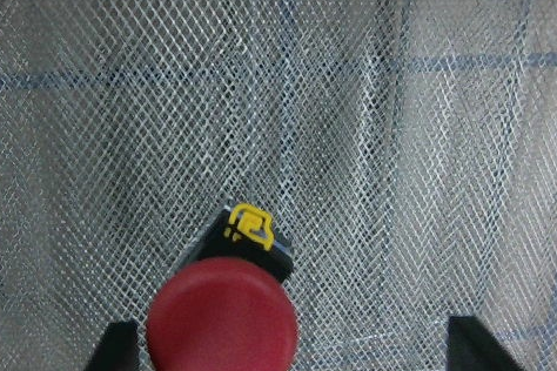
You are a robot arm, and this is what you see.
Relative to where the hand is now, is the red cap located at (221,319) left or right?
Left.
